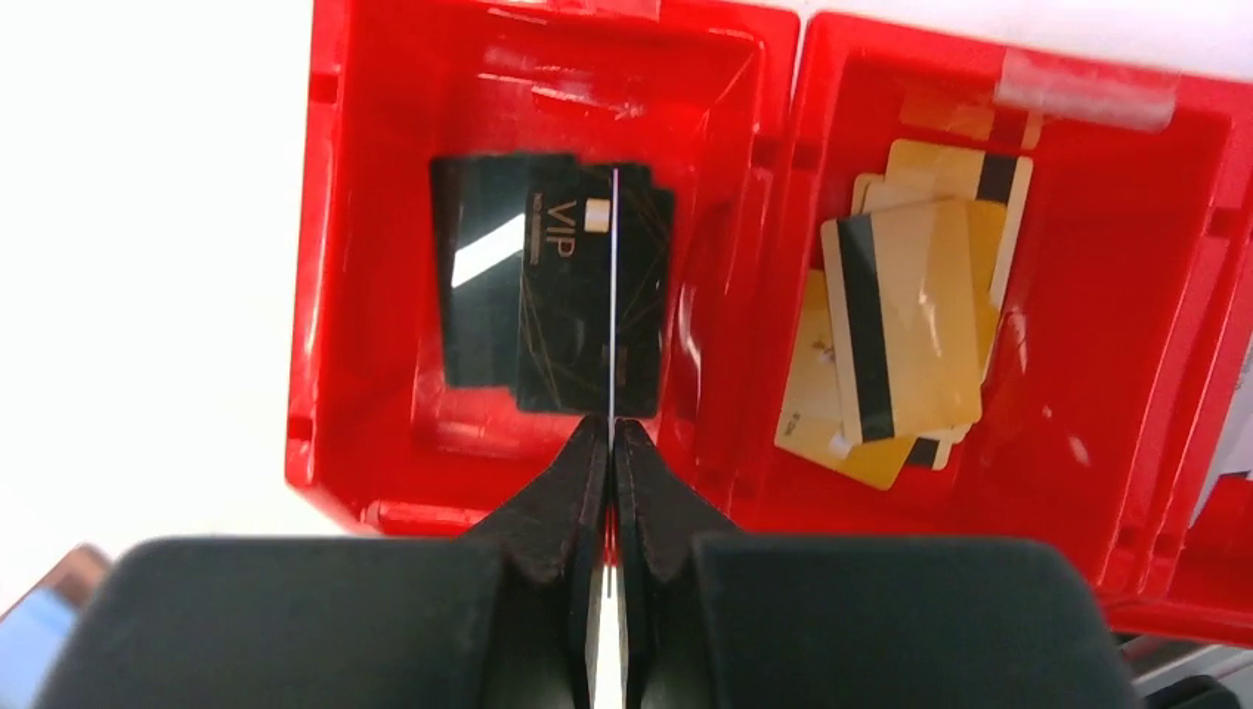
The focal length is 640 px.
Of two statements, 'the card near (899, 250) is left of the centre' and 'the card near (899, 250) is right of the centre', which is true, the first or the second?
The second
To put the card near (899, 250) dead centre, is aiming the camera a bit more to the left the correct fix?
No
